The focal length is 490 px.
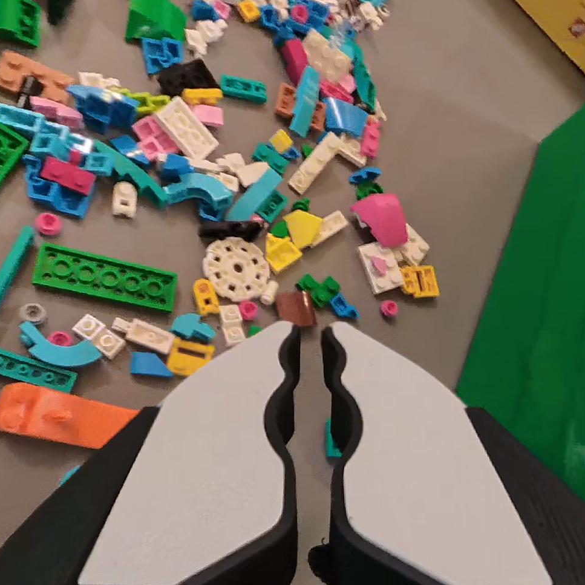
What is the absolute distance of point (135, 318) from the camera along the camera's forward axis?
0.190 m

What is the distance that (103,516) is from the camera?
2.78 inches

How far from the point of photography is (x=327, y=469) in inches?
7.85

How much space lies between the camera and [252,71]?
25.4 centimetres

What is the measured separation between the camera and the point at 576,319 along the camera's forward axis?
0.197 metres

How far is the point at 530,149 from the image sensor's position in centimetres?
32.9

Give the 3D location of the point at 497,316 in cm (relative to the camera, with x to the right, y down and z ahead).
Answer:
(10.8, 1.6, 25.0)

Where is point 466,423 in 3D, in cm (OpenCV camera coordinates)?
(3.3, 2.6, 8.7)

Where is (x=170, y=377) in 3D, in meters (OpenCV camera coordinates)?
(-0.046, 0.036, 0.187)

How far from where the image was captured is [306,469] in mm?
196

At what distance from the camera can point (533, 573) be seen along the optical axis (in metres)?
0.059

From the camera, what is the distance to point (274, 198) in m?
0.233
